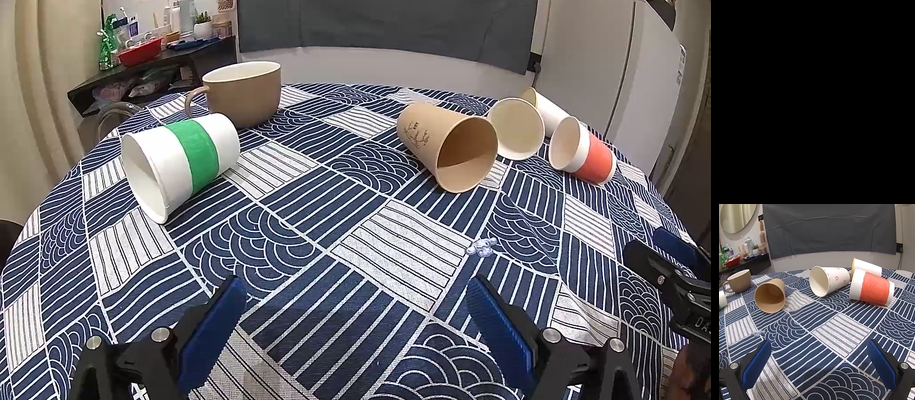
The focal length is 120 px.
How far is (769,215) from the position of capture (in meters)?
0.809

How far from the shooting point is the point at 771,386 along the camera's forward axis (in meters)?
0.114

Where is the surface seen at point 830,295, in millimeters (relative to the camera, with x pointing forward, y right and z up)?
(294, 34, 15)

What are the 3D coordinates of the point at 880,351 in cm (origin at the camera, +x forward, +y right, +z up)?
(8.5, 5.4, -4.2)

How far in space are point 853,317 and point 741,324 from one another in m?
0.243

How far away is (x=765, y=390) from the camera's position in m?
0.108

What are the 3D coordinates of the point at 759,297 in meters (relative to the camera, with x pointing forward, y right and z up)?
(0.252, -0.131, 0.012)

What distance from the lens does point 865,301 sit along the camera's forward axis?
9.49 inches

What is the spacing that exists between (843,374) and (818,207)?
1.053 meters

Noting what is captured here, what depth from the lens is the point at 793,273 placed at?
1.621 feet

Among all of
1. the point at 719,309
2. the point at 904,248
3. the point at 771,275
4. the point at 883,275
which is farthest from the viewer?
the point at 904,248

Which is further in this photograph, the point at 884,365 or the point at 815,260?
the point at 815,260

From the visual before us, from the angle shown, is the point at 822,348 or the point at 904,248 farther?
the point at 904,248

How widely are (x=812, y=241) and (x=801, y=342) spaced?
92.4 centimetres

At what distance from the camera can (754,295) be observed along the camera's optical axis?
9.12 inches

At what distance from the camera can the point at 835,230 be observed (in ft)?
2.713

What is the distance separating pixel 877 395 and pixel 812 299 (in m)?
0.237

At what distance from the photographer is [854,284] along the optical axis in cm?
22.5

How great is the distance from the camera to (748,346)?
17.2 cm

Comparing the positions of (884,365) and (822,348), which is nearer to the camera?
(884,365)

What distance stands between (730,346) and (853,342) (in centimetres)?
22.3

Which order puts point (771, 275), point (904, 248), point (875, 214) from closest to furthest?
point (771, 275) → point (875, 214) → point (904, 248)

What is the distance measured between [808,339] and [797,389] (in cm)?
8.3
